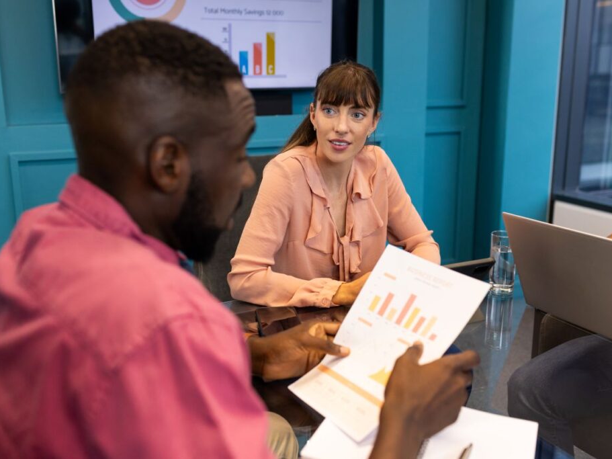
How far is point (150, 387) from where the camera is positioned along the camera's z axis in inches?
20.2

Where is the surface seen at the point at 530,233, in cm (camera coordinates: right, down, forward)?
(48, 1, 132)

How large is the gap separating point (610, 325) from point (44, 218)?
1.06 meters

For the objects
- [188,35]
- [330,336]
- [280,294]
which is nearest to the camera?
[188,35]

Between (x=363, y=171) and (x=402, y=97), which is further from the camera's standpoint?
(x=402, y=97)

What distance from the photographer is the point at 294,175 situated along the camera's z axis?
169cm

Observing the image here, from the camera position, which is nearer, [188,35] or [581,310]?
[188,35]

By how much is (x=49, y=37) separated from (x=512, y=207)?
8.14ft

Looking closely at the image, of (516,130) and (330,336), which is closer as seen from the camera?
(330,336)

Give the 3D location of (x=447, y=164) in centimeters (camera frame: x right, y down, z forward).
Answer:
(81, -37, 354)

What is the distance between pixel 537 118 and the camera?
336 cm

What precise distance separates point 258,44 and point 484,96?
1.36 metres

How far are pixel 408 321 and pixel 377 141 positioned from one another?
2.19m

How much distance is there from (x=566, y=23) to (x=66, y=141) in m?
2.63

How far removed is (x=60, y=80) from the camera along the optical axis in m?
2.62

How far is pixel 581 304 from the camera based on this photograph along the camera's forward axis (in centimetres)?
125

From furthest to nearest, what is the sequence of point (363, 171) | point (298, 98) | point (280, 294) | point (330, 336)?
1. point (298, 98)
2. point (363, 171)
3. point (280, 294)
4. point (330, 336)

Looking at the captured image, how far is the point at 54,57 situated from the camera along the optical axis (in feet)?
8.74

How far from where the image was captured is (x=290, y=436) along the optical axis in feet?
3.47

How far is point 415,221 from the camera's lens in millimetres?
1910

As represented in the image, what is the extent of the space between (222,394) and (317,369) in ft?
1.80

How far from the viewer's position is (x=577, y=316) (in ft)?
4.17

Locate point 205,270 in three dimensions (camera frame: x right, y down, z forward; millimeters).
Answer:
(-297, 122, 1833)
